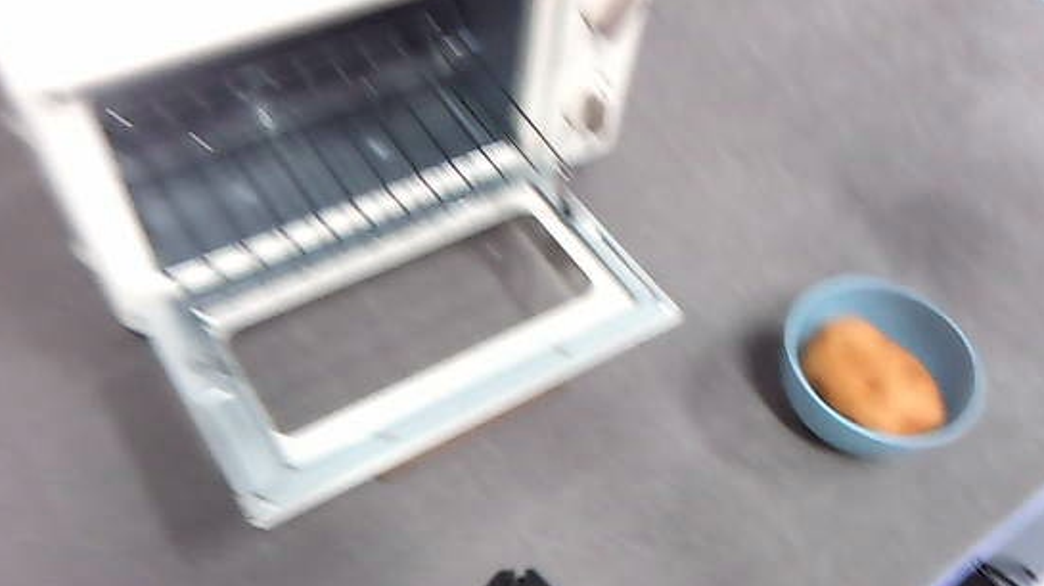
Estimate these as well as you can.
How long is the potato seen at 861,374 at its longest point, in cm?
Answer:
8.9 centimeters
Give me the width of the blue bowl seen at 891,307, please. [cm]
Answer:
12.5 centimeters
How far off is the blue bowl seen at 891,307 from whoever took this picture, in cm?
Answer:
57.2 centimeters
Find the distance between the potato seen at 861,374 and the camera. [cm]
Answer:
52.6 centimeters
